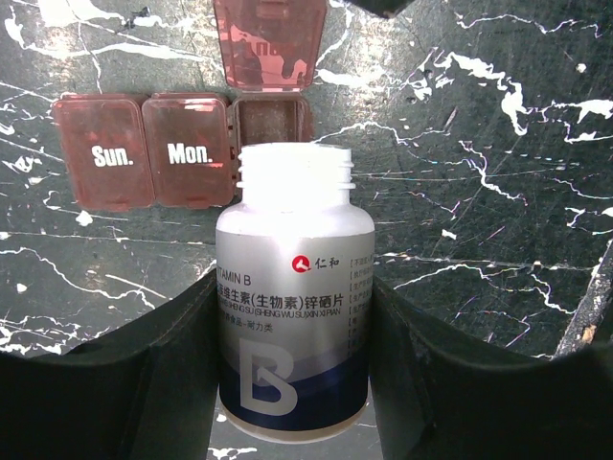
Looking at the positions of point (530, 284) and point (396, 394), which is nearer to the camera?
point (396, 394)

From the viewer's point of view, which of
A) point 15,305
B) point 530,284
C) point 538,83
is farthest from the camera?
point 530,284

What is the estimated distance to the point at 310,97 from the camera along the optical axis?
5.86 inches

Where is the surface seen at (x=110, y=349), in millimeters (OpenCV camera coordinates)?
(-37, 23, 73)

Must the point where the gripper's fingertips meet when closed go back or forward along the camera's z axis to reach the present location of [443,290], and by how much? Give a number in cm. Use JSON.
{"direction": "forward", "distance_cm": 4.6}

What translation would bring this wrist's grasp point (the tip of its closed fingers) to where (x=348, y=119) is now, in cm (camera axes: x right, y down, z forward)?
(2.2, -6.5, 0.4)

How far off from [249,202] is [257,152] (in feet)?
0.047

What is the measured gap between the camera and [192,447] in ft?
0.325

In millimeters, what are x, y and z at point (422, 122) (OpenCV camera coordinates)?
(52, -47, 157)

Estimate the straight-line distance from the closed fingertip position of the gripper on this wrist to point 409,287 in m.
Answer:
0.073

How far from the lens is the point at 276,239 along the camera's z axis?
0.099 metres

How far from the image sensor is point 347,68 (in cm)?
14.5

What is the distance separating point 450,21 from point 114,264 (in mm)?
174

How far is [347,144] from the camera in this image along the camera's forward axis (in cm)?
15.8

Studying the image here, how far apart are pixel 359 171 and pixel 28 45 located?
0.133 metres

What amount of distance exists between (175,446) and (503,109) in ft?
0.557

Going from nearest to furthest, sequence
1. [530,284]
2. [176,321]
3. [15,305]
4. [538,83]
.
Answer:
[176,321], [538,83], [15,305], [530,284]

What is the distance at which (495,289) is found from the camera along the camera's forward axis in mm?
198

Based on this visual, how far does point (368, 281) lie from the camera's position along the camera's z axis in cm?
11.2

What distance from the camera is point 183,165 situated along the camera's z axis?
0.132 metres

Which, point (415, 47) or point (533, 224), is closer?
point (415, 47)

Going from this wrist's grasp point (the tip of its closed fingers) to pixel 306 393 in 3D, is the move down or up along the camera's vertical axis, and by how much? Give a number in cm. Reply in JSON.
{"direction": "down", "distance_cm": 2.6}

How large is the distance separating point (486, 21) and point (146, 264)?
0.174 m

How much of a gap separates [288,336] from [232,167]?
0.214 ft

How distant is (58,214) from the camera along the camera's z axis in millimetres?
159

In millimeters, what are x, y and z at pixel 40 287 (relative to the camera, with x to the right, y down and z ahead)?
(-120, 26, 172)
